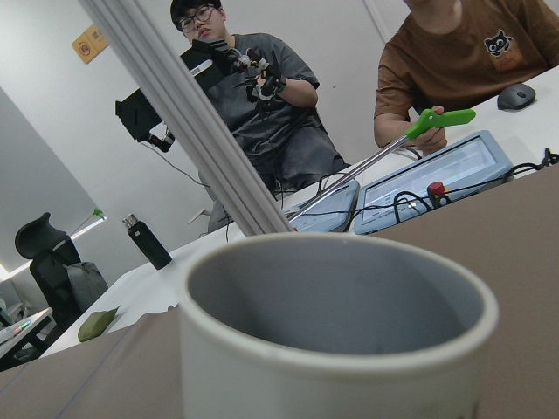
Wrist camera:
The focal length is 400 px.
When point <116, 19> and point <546, 263> are compared by distance to the camera, the closer is point <546, 263>.
Judging by eye, point <265, 70> is 128 centimetres from the camera.
Measured from the camera, the closer of point <195, 112> and point <547, 273> is point <547, 273>.
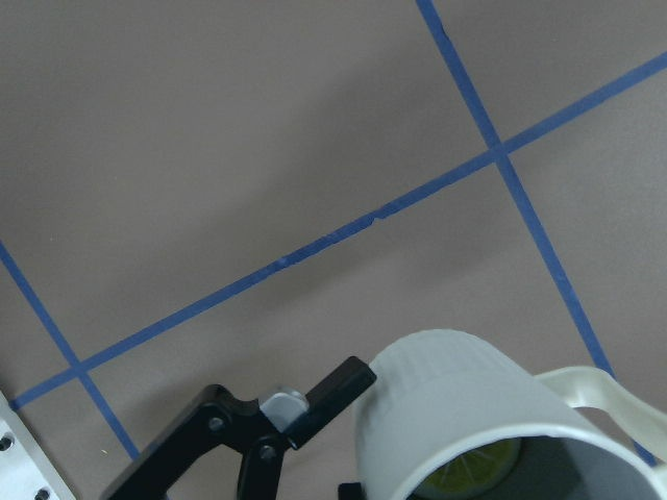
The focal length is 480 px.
Judging by eye, point <316, 264> is 39 centimetres from the camera.
Measured from the camera, the closer of point <72, 383> and point <413, 34> is point <413, 34>.
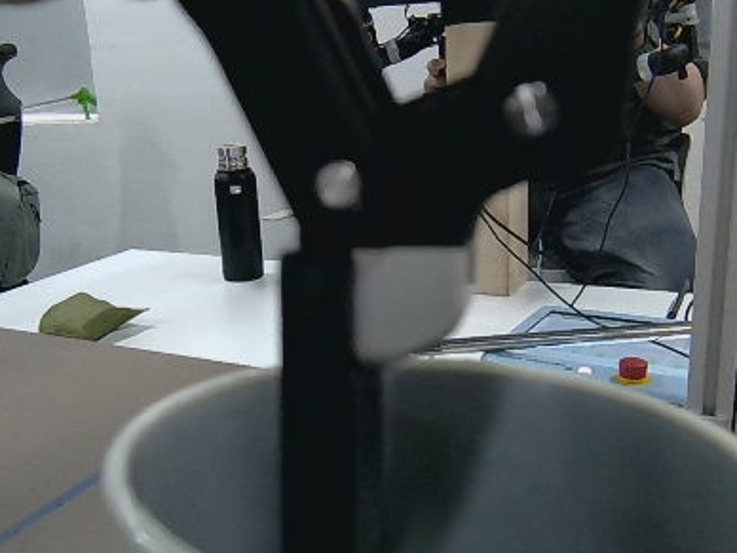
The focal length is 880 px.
Judging by eye, point <428, 192> is 17 centimetres from the camera.
Measured from the camera, the closer of point <500, 183> and point <101, 432> is point <500, 183>.
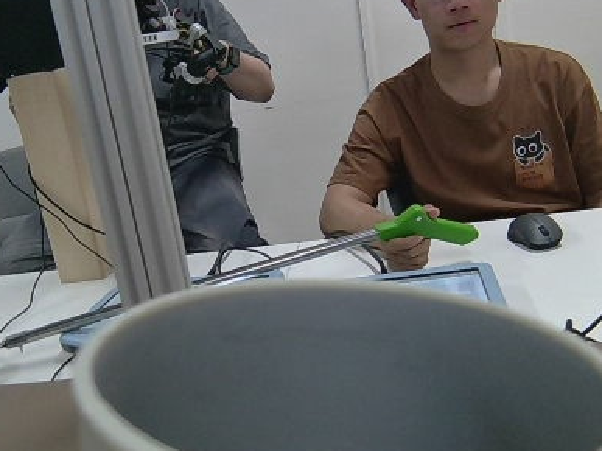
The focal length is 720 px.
Judging by eye, point <570, 349> is 12 centimetres from the camera.
Measured from the camera, the closer of point <139, 412> and point <531, 100> is point <139, 412>.
